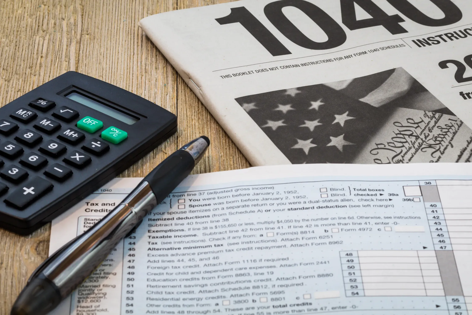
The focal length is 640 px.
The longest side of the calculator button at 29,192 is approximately 23mm.
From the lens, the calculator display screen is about 366mm away.
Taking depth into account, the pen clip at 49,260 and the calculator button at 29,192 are 38mm apart.
